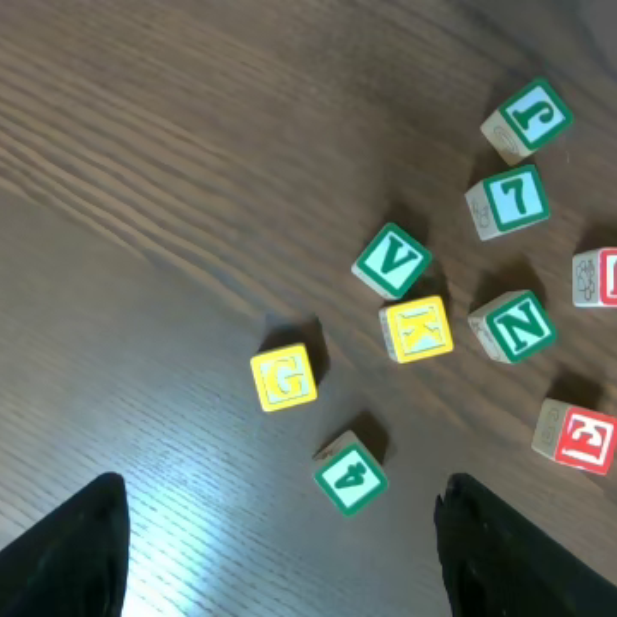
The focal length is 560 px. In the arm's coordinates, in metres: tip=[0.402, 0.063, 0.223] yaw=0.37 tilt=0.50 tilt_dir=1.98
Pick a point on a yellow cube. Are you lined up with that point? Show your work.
Yellow cube: pixel (280, 365)
Where the gripper would land: (281, 389)
Error right in the image: about -0.001 m
Error up in the image: about 0.012 m
Image right, in the arm's axes = (cos(yaw), sin(yaw)) = (cos(0.37), sin(0.37)) = (0.932, 0.362)
Image up, in the arm's axes = (-sin(yaw), cos(yaw)) = (-0.362, 0.932)
Move = error right * image right + error up * image up = -0.001 * (0.932, 0.362) + 0.012 * (-0.362, 0.932) = (-0.005, 0.011) m
New position = tip + move = (0.402, 0.063) + (-0.005, 0.011) = (0.397, 0.074) m
Distance to move = sqrt((-0.005)^2 + 0.011^2) = 0.012 m
Lined up (within 0.02 m)? 0.012 < 0.02, so yes
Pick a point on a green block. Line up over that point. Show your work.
Green block: pixel (395, 259)
Where the gripper would land: (281, 389)
Error right in the image: about 0.059 m
Error up in the image: about 0.069 m
Image right, in the arm's axes = (cos(yaw), sin(yaw)) = (cos(0.37), sin(0.37)) = (0.932, 0.362)
Image up, in the arm's axes = (-sin(yaw), cos(yaw)) = (-0.362, 0.932)
Move = error right * image right + error up * image up = 0.059 * (0.932, 0.362) + 0.069 * (-0.362, 0.932) = (0.030, 0.086) m
New position = tip + move = (0.402, 0.063) + (0.030, 0.086) = (0.432, 0.149) m
Distance to move = sqrt(0.030^2 + 0.086^2) = 0.091 m
Lined up already (within 0.02 m)? 0.091 >= 0.02, so no
